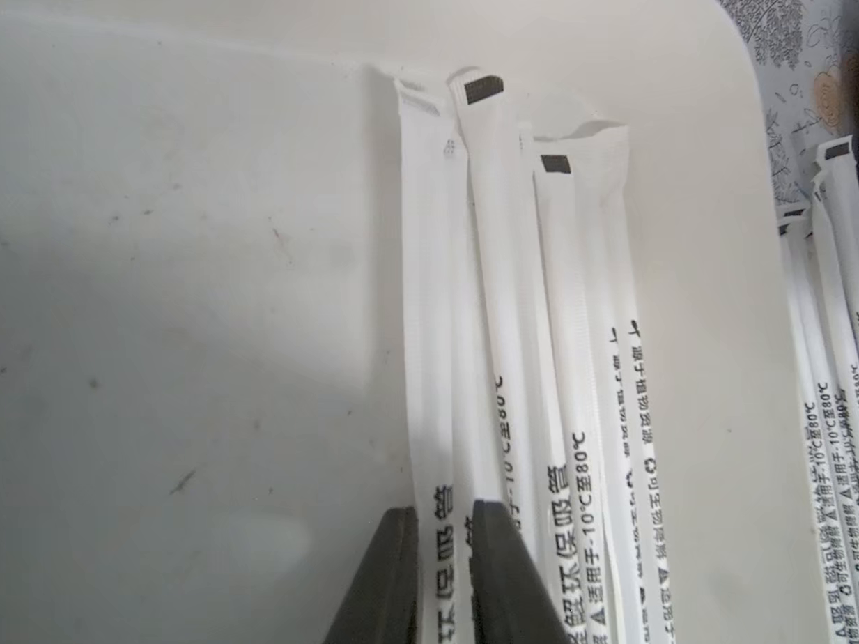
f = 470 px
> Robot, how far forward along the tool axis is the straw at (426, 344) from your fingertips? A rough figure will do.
Only counting the approach direction, the straw at (426, 344) is forward of the fingertip plane by 2cm.
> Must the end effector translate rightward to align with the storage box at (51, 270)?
no
